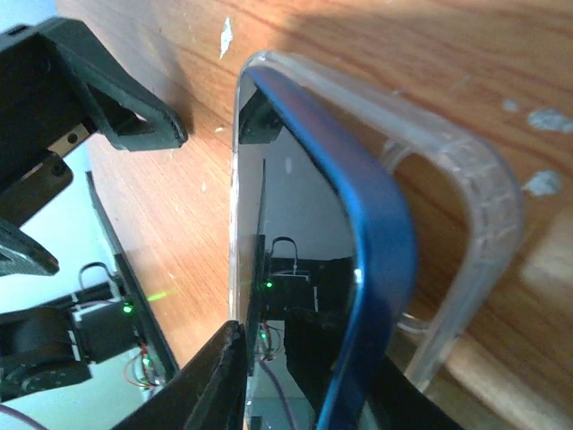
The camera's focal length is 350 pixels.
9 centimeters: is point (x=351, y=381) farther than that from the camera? No
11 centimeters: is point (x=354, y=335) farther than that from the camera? No
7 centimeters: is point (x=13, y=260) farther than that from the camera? Yes
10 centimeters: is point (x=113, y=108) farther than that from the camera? Yes
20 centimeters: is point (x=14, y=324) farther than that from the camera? Yes
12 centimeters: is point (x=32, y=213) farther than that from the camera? Yes
